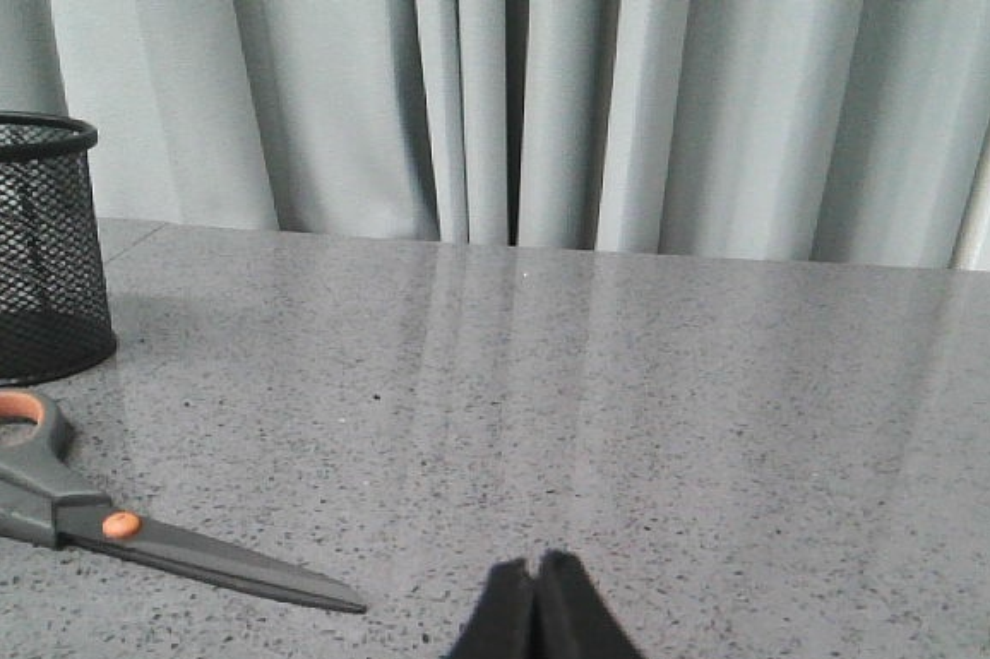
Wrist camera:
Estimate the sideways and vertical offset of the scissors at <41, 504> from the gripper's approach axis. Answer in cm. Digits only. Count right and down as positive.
(-15.1, 5.1)

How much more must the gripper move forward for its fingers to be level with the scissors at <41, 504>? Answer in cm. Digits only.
13.3

